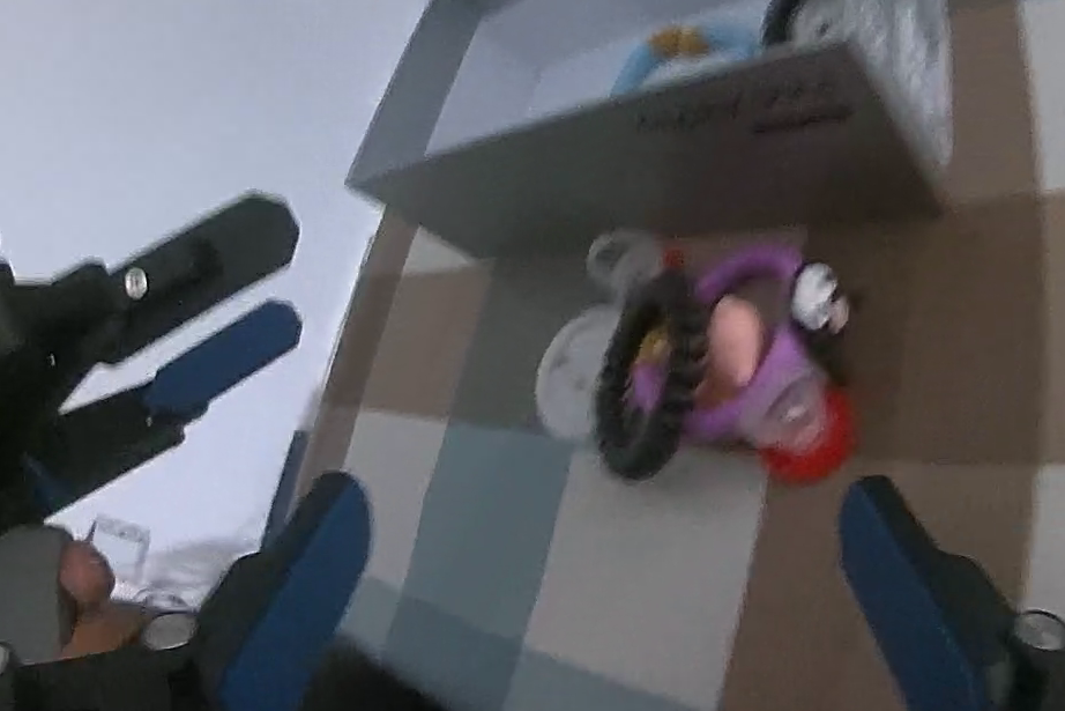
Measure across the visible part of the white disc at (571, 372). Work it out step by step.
True size ≈ 4.0 cm
Endpoints: (556, 438), (586, 309)
Apparent size = sqrt((586 - 556)^2 + (438 - 309)^2) = 132 px
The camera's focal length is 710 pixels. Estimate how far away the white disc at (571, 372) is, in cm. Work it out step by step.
Distance from the camera = focal length * true size / apparent size = 710 * 4.0 / 132 = 21.5 cm
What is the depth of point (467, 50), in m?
0.267
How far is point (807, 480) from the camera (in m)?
0.150
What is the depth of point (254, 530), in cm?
93.0
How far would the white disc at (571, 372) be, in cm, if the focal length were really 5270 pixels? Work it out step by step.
Distance from the camera = focal length * true size / apparent size = 5270 * 4.0 / 132 = 159.7 cm
